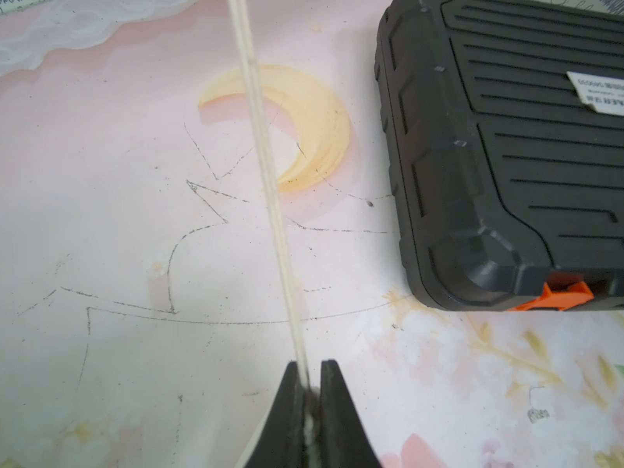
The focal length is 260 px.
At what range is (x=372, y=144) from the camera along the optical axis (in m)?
0.261

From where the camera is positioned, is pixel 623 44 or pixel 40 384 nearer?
pixel 40 384

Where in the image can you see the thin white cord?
(266,169)

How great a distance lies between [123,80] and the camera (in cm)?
25.1

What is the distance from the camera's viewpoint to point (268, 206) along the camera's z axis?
0.219 metres

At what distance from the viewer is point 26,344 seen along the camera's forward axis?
6.69 inches

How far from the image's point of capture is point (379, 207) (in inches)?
9.31

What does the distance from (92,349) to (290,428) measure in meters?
0.177

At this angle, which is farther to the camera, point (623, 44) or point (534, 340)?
point (623, 44)

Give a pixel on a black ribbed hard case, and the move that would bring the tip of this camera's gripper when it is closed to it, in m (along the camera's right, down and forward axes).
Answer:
[531,162], offset (0.145, -0.093, 0.076)

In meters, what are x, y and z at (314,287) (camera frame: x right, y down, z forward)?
(0.002, 0.038, 0.205)

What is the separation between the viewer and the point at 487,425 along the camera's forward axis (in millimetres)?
186

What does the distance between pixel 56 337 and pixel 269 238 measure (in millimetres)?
151

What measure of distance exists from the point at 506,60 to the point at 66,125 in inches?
14.76

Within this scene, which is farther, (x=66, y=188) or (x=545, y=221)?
(x=66, y=188)

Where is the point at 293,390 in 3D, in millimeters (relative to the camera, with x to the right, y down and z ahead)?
(-6, 43, 79)

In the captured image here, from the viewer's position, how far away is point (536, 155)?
0.175 metres

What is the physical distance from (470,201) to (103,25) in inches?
15.20

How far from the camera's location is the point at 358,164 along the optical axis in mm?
250
